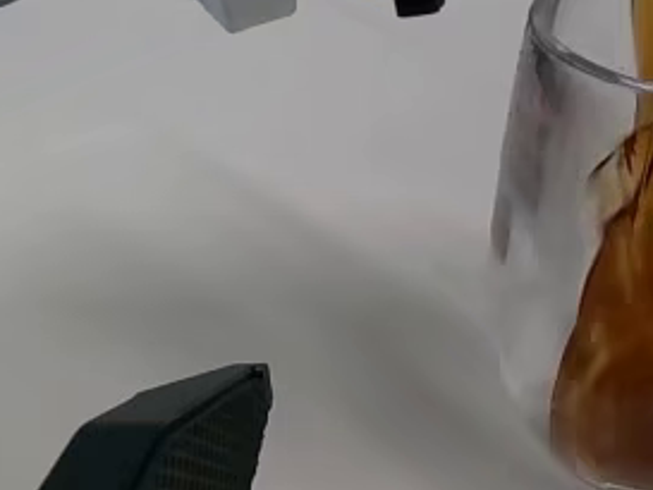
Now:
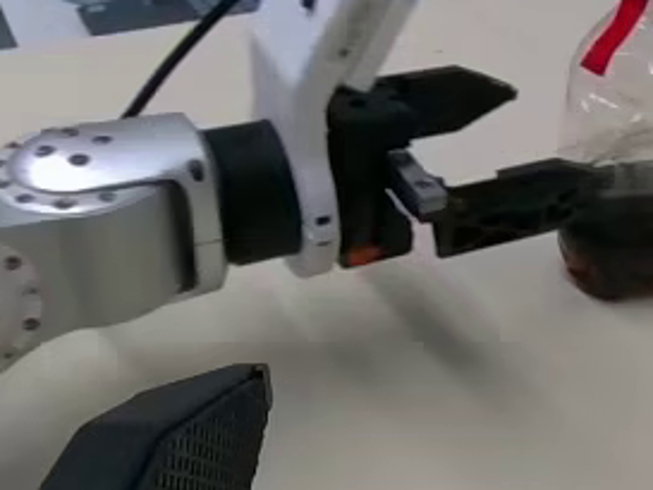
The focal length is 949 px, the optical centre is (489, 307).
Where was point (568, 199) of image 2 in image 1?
moved
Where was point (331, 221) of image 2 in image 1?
moved
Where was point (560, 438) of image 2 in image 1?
[343, 386]
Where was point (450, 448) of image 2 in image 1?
hidden
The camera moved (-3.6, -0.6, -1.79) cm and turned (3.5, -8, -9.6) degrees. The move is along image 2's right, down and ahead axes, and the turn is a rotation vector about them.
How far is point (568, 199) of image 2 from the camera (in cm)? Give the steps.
Same point in image 1: it moved, so can't triangulate
Estimated depth ≈ 37.6 cm
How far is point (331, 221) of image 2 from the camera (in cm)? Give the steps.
Same point in image 1: it moved, so can't triangulate
Estimated depth ≈ 33.2 cm
